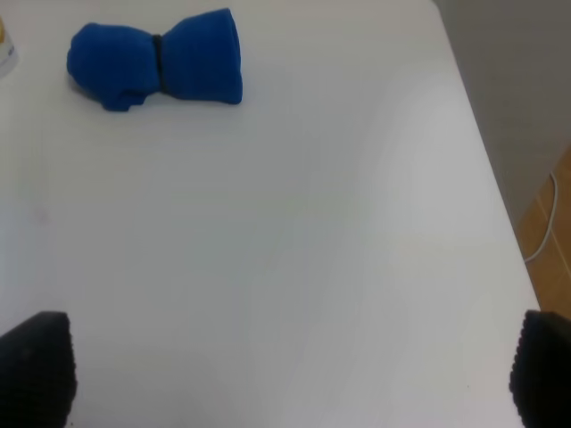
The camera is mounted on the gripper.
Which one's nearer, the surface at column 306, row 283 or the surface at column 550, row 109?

The surface at column 306, row 283.

